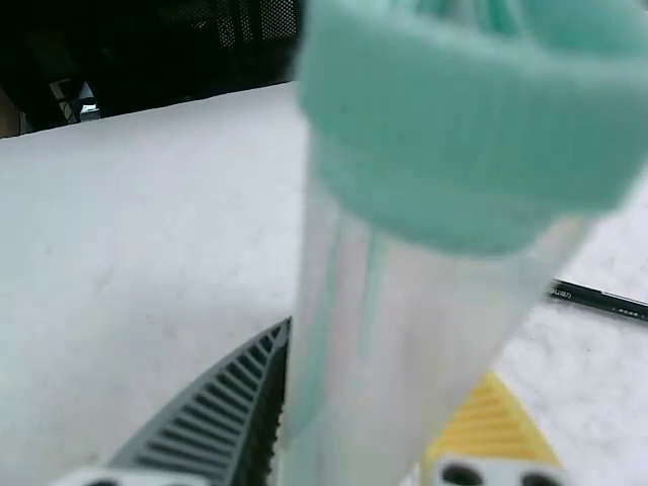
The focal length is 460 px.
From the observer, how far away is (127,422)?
8.87 inches

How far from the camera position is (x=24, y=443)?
21.9 centimetres

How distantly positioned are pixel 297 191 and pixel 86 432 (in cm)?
20.5

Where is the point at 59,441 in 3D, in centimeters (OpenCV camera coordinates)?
(-12.8, 9.5, 21.9)

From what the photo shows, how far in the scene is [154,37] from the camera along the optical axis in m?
0.522

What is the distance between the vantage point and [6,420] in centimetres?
22.7

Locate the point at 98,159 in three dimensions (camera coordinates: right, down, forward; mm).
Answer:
(-186, -70, 377)

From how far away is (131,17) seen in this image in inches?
19.53

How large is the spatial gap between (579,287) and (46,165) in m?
0.401

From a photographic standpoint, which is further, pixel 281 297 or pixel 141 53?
pixel 141 53

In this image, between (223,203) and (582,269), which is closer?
(582,269)

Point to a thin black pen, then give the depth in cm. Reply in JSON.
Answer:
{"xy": [598, 301], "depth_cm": 26.5}

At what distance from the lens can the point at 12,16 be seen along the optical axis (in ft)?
3.775

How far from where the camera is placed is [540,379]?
23.8cm

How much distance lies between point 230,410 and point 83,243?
0.264 meters

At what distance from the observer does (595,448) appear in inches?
8.42

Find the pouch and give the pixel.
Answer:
(457, 132)

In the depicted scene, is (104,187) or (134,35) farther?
(134,35)

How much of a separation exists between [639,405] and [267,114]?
349 mm
